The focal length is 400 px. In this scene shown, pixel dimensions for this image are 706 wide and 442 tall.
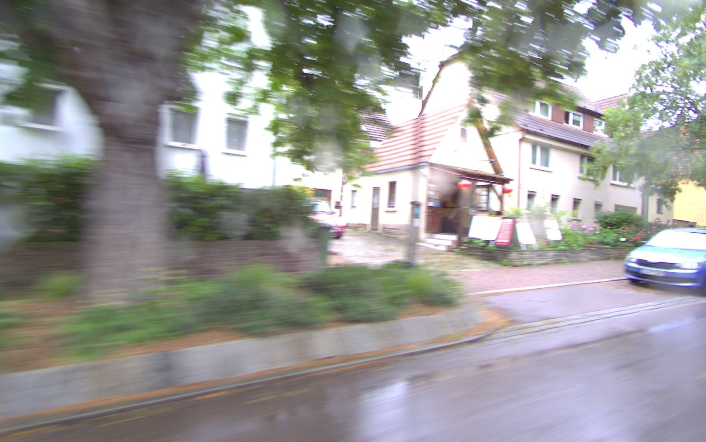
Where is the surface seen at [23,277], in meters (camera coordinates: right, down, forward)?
(-5.29, 0.87, 6.28)

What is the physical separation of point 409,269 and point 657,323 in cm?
743

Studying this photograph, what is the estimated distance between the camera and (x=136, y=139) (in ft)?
13.1

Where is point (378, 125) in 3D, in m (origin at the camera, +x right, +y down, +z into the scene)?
(0.33, -1.19, 5.19)

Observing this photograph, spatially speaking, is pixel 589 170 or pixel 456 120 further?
pixel 589 170

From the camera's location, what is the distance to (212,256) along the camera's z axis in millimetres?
7846

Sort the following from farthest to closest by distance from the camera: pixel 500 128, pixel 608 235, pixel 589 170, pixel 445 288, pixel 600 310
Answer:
pixel 589 170, pixel 608 235, pixel 600 310, pixel 500 128, pixel 445 288

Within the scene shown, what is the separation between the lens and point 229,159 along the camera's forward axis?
1208 centimetres

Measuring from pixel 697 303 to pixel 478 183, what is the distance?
30.8ft

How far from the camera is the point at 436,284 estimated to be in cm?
596

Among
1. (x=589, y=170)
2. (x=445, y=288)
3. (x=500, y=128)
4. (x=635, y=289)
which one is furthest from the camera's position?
(x=589, y=170)

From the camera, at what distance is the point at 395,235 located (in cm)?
1712

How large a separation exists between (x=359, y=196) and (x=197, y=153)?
11.4 metres

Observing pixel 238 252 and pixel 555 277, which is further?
pixel 555 277

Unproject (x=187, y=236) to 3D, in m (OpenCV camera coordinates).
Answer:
(-3.26, 0.30, 7.78)

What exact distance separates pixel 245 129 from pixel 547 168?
51.1 ft

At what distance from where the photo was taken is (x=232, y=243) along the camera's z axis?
808 cm

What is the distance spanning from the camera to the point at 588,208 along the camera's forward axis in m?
22.6

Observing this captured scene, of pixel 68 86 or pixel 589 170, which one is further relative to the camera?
pixel 589 170

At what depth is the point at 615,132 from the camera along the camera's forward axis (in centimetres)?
1761

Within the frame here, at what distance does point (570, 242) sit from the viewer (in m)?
14.7

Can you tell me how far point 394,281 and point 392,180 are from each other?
1259 cm

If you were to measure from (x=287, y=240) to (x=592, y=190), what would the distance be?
812 inches
